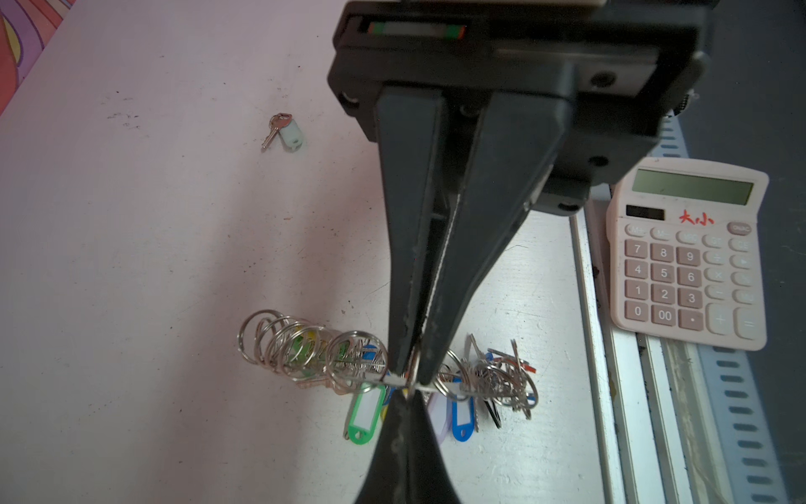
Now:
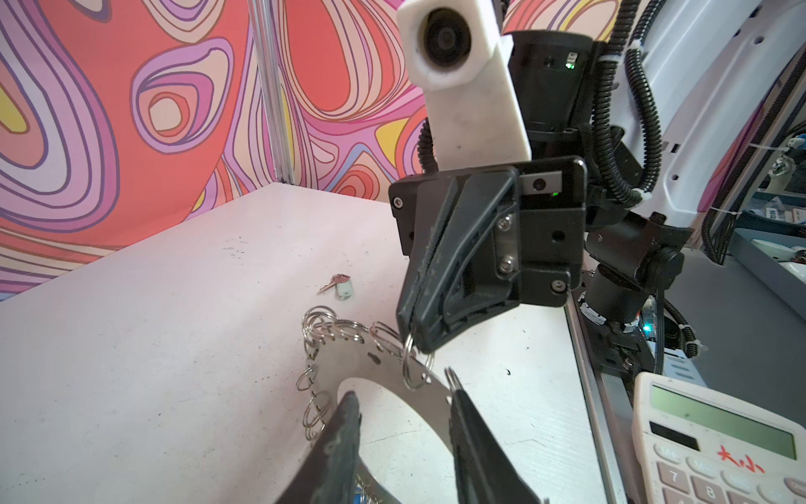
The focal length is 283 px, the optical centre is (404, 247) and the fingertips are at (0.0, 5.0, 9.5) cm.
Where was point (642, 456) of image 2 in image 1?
[613, 237]
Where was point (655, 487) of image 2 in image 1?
[619, 261]
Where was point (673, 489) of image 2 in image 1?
[633, 258]
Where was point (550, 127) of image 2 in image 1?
out of view
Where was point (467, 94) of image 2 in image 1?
out of view
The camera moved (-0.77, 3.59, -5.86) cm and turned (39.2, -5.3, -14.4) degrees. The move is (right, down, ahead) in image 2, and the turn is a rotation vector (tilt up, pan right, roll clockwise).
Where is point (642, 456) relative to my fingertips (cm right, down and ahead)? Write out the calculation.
Same point in image 1: (613, 237)
Lens distortion: small, but non-square pixels can throw off triangulation
Depth ≈ 23.2 cm
Right of the camera ≈ 19.6 cm
Down from the camera ≈ 16.1 cm
From the fingertips = (right, down, depth) − fingertips = (19.6, 16.1, 23.2) − (0.0, 5.0, 9.5) = (19.6, 11.1, 13.7) cm
Between the fingers? no
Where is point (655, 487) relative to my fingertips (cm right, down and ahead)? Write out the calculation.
Same point in image 1: (619, 261)
Lens distortion: small, but non-square pixels can throw off triangulation
Depth ≈ 21.3 cm
Right of the camera ≈ 19.0 cm
Down from the camera ≈ 17.0 cm
From the fingertips = (right, down, depth) − fingertips = (19.0, 17.0, 21.3) − (0.0, 5.0, 9.5) = (19.0, 12.0, 11.8) cm
Between the fingers? no
